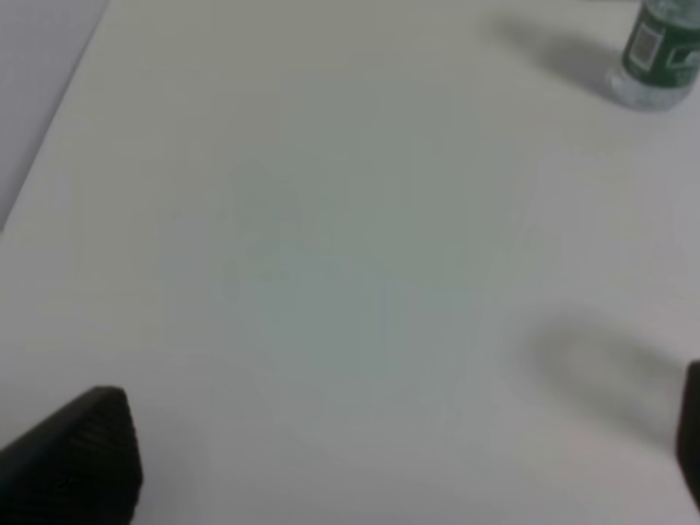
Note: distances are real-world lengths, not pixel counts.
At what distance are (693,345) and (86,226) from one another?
34.4 centimetres

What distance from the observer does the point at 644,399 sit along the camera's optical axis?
331mm

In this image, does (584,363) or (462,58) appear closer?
(584,363)

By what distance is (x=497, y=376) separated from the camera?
33.8 centimetres

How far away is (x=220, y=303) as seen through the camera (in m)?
0.364

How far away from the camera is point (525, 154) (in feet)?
1.441

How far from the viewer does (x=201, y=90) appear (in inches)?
18.81

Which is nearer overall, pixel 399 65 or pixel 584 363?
pixel 584 363

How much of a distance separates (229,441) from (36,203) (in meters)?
0.201

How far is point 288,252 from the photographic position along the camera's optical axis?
1.269 feet

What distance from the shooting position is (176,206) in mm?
408

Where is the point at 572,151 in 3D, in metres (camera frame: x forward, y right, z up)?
(0.441, 0.147, 0.070)

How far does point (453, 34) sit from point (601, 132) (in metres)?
0.144

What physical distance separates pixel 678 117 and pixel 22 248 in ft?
1.415

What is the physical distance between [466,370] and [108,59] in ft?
1.152

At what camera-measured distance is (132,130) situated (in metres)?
0.451

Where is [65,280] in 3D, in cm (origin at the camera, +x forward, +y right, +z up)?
(37.2, -15.7, -1.2)

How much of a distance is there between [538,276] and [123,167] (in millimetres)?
266

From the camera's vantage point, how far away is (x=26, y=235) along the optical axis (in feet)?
1.287

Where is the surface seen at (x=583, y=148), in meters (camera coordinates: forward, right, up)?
(0.443, 0.155, 0.073)
